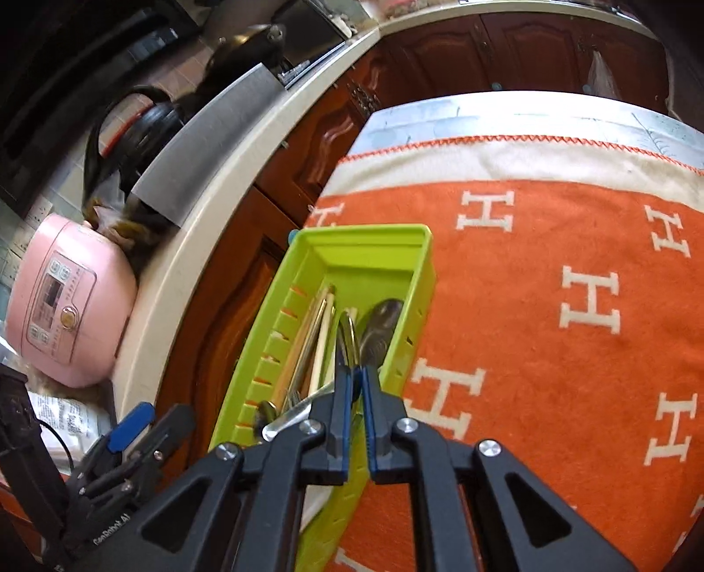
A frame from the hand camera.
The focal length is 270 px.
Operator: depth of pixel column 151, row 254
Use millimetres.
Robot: 352 mm
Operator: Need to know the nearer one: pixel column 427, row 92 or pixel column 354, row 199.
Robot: pixel column 354, row 199
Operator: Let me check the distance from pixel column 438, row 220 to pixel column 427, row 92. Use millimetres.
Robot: 924 mm
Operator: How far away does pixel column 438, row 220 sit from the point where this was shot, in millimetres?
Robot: 210 mm
